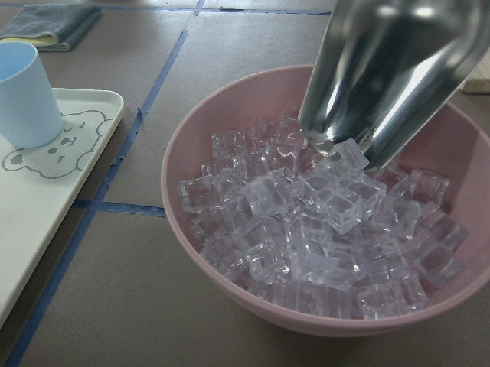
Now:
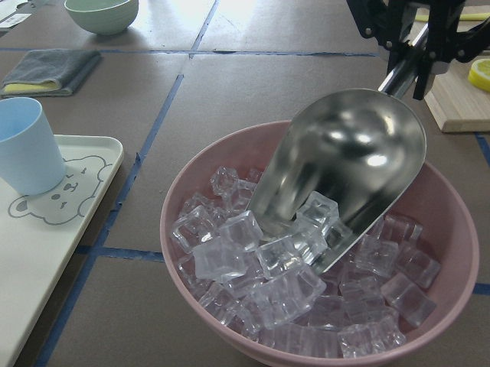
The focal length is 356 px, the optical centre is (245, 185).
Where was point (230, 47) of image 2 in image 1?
[237, 5]
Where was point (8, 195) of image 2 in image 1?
[2, 148]
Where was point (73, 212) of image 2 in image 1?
[70, 166]
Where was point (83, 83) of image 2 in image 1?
[82, 39]
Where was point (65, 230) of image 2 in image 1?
[62, 184]
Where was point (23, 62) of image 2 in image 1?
[19, 17]
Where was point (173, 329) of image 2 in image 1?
[177, 284]
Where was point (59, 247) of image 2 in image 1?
[56, 200]
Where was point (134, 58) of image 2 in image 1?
[136, 15]
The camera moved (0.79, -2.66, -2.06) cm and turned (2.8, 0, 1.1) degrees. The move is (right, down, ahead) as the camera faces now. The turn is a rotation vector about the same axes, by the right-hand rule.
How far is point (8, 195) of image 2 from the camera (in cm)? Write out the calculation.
In image 1: (2, 148)
Lens distortion: small
Without the rotation = (2, 148) rotated by (-2.8, 0, -1.1) degrees = (2, 170)
Shift in y = 170 - 195 = -25 px
Pixels from centre = 170 - 185 = -15 px
Depth = (focal length · move down - pixels from centre · move ahead) / shift = (356 · (-2.66) - (-15) · (-2.06)) / (-25) = (-946.96 - 30.9) / (-25) = -977.86 / (-25) = 39.1 cm
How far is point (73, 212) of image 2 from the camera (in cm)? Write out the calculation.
In image 1: (70, 166)
Lens distortion: small
Without the rotation = (70, 166) rotated by (-2.8, 0, -1.1) degrees = (70, 187)
Shift in y = 187 - 212 = -25 px
Pixels from centre = 187 - 185 = 2 px
Depth = (focal length · move down - pixels from centre · move ahead) / shift = (356 · (-2.66) - 2 · (-2.06)) / (-25) = (-946.96 - (-4.12)) / (-25) = -942.84 / (-25) = 37.7 cm
